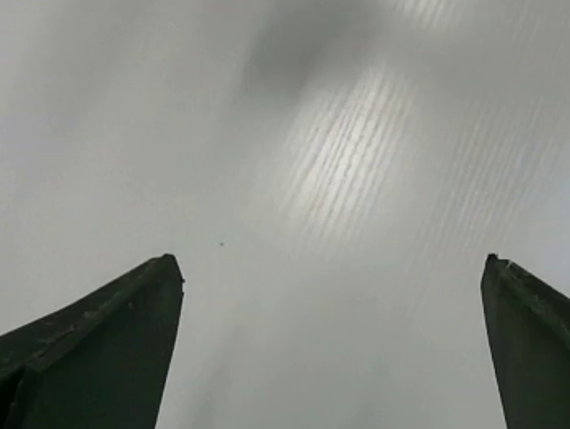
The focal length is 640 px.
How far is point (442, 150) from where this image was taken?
36.2 cm

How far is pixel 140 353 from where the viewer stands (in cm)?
13.0

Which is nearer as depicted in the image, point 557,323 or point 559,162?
point 557,323

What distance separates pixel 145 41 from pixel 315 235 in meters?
0.150

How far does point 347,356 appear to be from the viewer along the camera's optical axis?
35.9 cm

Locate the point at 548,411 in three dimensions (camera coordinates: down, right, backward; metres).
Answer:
(0.032, 0.042, -0.099)

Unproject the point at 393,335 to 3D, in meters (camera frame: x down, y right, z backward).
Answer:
(0.068, 0.061, -0.358)

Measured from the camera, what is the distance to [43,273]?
0.374m

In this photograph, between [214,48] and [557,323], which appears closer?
[557,323]

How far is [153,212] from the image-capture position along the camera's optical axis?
372mm

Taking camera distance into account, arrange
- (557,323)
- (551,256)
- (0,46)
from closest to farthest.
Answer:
1. (557,323)
2. (551,256)
3. (0,46)

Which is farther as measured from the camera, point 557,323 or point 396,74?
point 396,74

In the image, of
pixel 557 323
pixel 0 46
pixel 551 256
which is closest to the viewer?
pixel 557 323

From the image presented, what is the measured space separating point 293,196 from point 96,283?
0.394ft

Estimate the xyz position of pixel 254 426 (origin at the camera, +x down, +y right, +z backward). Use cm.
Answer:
(11.7, -1.6, -36.0)

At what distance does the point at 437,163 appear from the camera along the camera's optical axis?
362mm

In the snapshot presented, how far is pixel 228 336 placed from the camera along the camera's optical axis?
36.4cm

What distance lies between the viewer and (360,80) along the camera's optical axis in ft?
1.207

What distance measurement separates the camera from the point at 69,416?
3.93 inches

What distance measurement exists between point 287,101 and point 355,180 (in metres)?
0.060

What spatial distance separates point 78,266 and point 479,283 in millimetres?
226

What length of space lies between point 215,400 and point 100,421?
0.855 feet

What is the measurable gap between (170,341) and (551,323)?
0.279 ft
